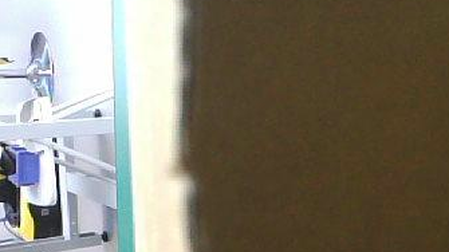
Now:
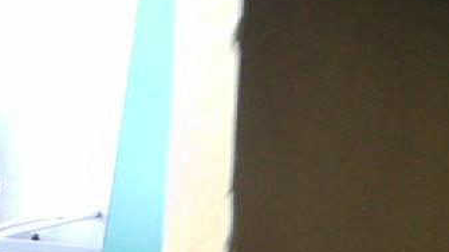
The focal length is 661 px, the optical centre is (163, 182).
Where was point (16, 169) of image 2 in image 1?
[68, 45]
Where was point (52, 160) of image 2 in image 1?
[101, 30]
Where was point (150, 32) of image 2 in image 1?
out of view
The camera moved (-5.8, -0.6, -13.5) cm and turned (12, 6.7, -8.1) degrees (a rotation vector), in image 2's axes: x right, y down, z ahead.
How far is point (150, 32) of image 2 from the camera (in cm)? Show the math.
In image 1: out of view, so can't triangulate
Depth ≈ 73.3 cm
